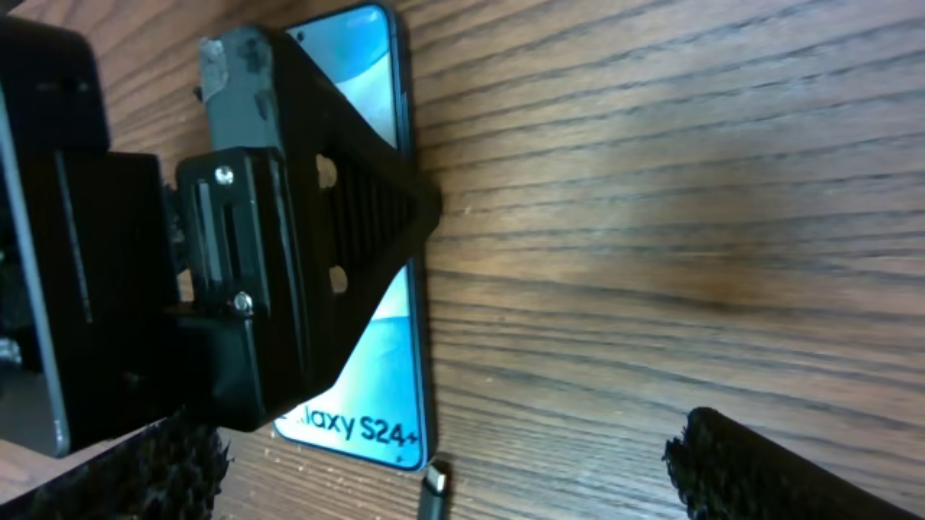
Tell me whether the jaws would still fall short of the phone once pushed 0.027m along their axis. Reply YES or NO. -> YES.
Say whether the arm needs to shift left or right to align with the phone. -> Left, I think.
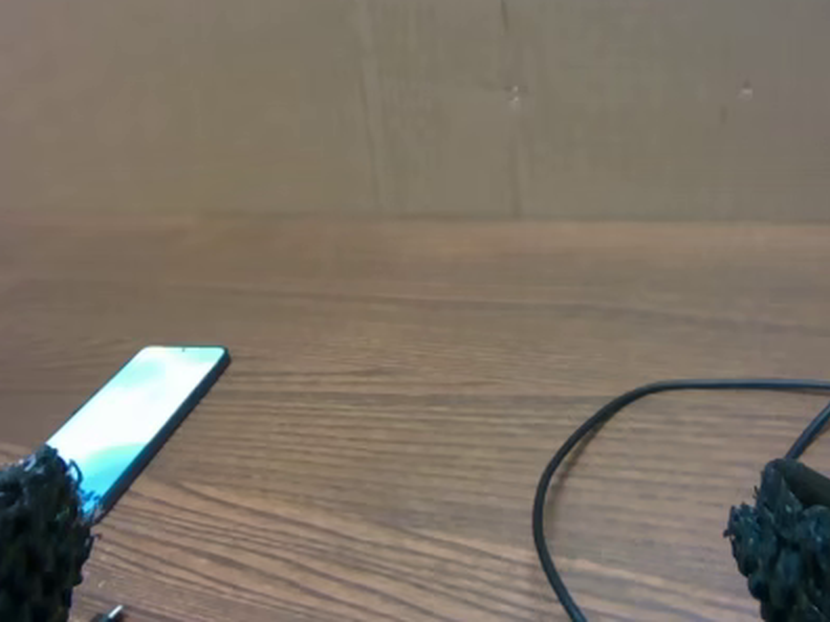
Tell me whether the jaws would still fall short of the phone once pushed 0.1m along their axis. Reply YES or NO. -> YES.
Say whether the arm needs to shift left or right to align with the phone. -> Left, I think.
